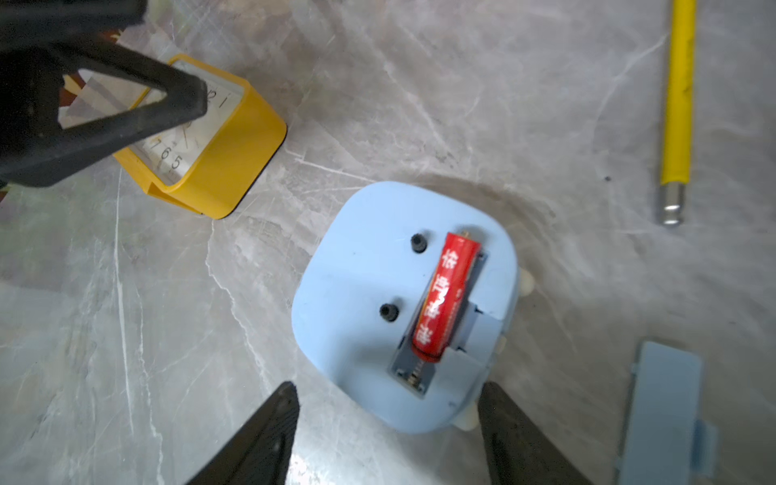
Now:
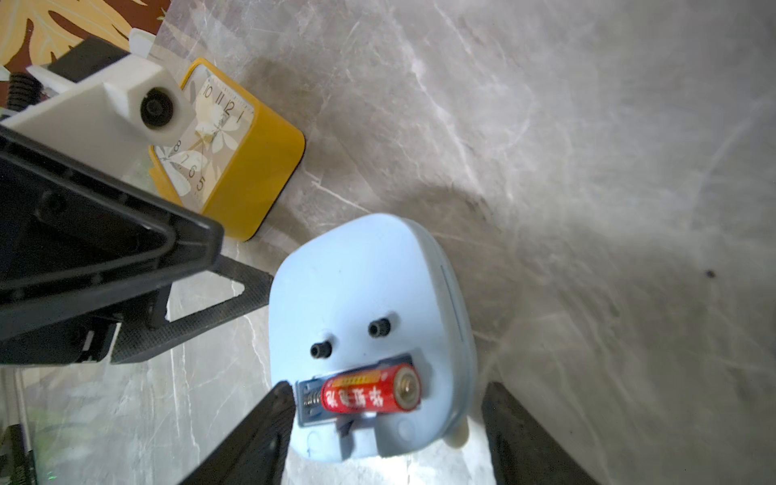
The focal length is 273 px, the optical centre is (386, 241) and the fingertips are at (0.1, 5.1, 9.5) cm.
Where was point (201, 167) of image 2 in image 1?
[176, 148]
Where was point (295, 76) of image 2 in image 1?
[274, 78]
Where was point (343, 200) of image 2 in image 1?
[327, 169]
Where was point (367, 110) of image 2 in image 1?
[346, 99]
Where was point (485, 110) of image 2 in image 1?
[445, 93]
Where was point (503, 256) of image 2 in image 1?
[469, 190]
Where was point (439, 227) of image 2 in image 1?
[416, 178]
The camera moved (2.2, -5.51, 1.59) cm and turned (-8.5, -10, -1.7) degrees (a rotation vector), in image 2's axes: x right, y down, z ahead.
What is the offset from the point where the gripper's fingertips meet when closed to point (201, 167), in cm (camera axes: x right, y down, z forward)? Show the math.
Match in image 1: (176, 148)
Lens distortion: small
With the camera's turn undone = (176, 148) rotated by (8.5, 10, 1.7) degrees = (237, 108)
Parallax in y = 108 - 167 = -59 px
Pixels from centre = 108 - 241 = -133 px
Depth = (focal length * move down - pixels from centre * move ahead) / parallax = (273 * (-5.51) - (-133) * 1.59) / (-59) = (-1504.23 - (-211.47)) / (-59) = -1292.76 / (-59) = 21.9 cm
Right of the camera ~ -14.9 cm
Down from the camera ~ -5.5 cm
From the fingertips = (right, down, depth) - fingertips = (-14.9, -5.5, 21.9) - (0.1, 5.1, 9.5) = (-15.0, -10.6, 12.4) cm
Between the fingers? no
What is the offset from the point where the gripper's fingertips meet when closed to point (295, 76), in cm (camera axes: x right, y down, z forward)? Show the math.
Match in image 1: (274, 78)
Lens distortion: small
With the camera's turn undone = (274, 78) rotated by (8.5, 10, 1.7) degrees = (323, 26)
Parallax in y = 26 - 76 = -50 px
Pixels from centre = 26 - 241 = -215 px
Depth = (focal length * move down - pixels from centre * move ahead) / parallax = (273 * (-5.51) - (-215) * 1.59) / (-50) = (-1504.23 - (-341.85)) / (-50) = -1162.38 / (-50) = 23.2 cm
Right of the camera ~ -7.7 cm
Down from the camera ~ -13.1 cm
From the fingertips = (right, down, depth) - fingertips = (-7.7, -13.1, 23.2) - (0.1, 5.1, 9.5) = (-7.8, -18.2, 13.7) cm
Between the fingers? no
